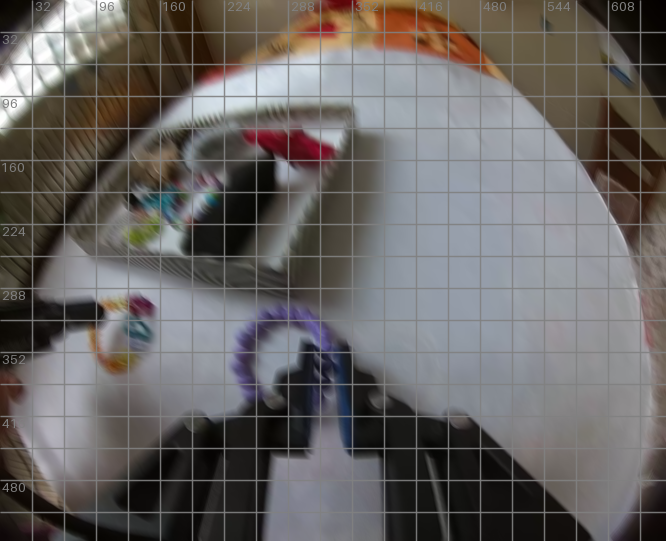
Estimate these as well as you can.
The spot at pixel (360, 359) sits 139 mm from the camera.
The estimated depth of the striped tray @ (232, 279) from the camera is 158 mm.
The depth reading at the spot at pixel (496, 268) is 155 mm.
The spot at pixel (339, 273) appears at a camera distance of 169 mm.
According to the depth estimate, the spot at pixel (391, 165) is 220 mm from the camera.
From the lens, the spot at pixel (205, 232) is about 164 mm away.
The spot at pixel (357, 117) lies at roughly 278 mm from the camera.
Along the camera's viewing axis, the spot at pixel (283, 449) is 65 mm out.
